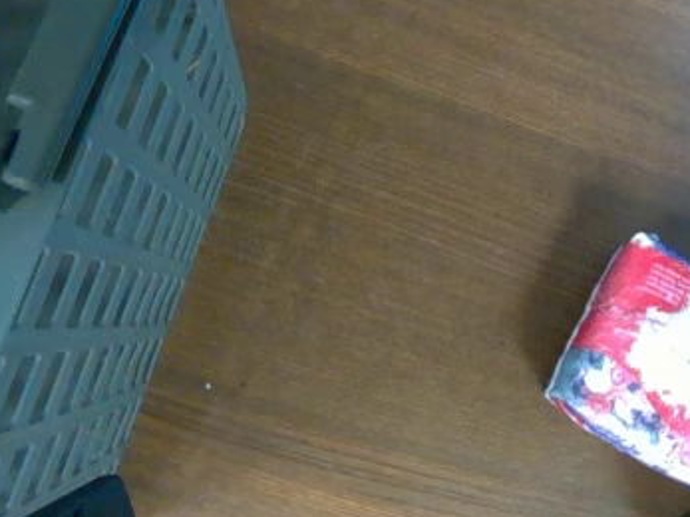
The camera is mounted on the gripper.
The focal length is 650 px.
Depth comparison of the surface at column 567, row 231 and the surface at column 90, row 348: the farther is the surface at column 567, row 231.
Depth comparison of the surface at column 0, row 261 and the surface at column 529, row 203: the farther is the surface at column 529, row 203.
In camera coordinates, the surface at column 223, row 219 has a depth of 18.0 inches.
The camera's distance to the surface at column 350, row 187 comes out to 17.8 inches.
